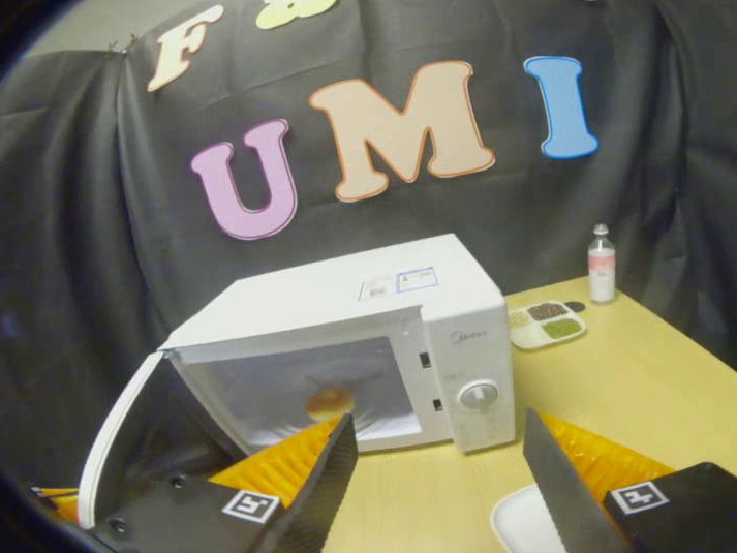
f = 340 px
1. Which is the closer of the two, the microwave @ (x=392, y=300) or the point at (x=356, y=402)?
microwave @ (x=392, y=300)
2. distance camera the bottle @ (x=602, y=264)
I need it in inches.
21.8
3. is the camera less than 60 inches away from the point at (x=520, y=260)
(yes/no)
Yes
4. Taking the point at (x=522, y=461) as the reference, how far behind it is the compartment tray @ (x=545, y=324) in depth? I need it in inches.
10.4
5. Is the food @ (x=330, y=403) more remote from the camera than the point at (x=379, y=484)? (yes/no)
Yes
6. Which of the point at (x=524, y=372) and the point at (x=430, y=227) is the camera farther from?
point at (x=430, y=227)
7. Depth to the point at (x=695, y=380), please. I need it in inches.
11.4
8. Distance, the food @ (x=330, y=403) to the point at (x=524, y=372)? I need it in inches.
13.0
